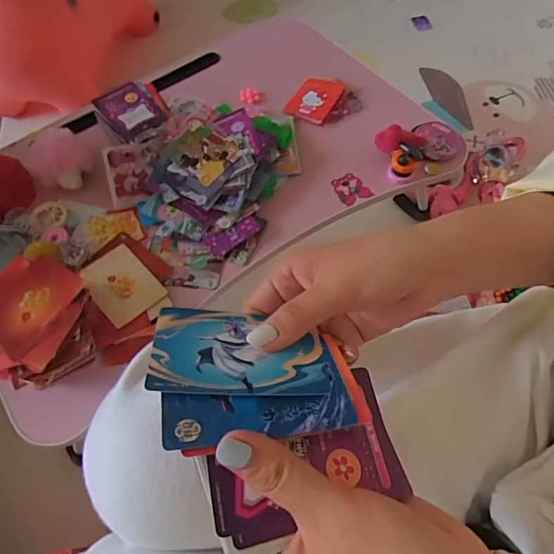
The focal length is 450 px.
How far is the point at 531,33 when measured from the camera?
1040 mm

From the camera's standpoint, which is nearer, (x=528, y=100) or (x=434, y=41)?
(x=528, y=100)

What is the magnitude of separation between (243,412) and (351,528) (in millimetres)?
63

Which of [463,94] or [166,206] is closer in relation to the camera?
[166,206]

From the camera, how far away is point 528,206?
273mm

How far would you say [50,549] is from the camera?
24.31 inches

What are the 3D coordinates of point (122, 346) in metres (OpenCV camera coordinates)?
(-0.153, 0.069, 0.450)

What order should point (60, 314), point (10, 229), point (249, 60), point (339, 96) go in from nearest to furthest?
1. point (60, 314)
2. point (10, 229)
3. point (339, 96)
4. point (249, 60)

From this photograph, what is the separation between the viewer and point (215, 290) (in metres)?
0.475

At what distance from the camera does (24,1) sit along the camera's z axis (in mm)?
753

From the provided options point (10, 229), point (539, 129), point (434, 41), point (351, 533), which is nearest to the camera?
point (351, 533)

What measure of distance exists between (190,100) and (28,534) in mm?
635

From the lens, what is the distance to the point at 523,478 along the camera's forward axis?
28.0 centimetres

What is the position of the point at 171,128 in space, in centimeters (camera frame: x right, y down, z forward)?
(-12.9, -18.2, 55.3)

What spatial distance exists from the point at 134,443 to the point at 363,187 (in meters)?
0.396

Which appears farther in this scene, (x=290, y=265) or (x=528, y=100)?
(x=528, y=100)

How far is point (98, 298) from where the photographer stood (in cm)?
46.6

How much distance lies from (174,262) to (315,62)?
13.59 inches

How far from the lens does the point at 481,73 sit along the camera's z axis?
3.213 feet

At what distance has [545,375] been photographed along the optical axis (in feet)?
0.969

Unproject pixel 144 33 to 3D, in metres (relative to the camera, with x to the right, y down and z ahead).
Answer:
(-0.314, -0.578, 1.074)

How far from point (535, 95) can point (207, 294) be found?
86.4 cm

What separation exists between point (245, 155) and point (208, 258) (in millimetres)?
126
